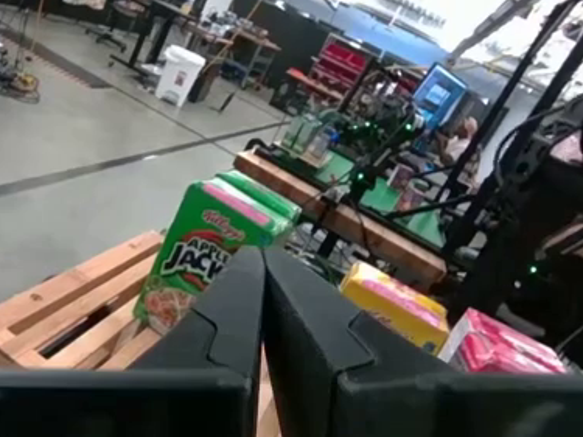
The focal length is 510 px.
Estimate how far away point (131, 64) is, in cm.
583.5
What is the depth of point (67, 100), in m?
4.159
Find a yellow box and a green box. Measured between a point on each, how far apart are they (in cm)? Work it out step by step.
Yellow box: at (395, 302), depth ≈ 33.3 cm
Green box: at (209, 255), depth ≈ 37.0 cm
Offset across the image ≈ 12.7 cm
Depth offset = 37.0 - 33.3 = 3.7 cm
Distance = sqrt(offset across the image^2 + depth offset^2) = sqrt(12.7^2 + 3.7^2) = 13.2 cm
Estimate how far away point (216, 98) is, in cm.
589.6
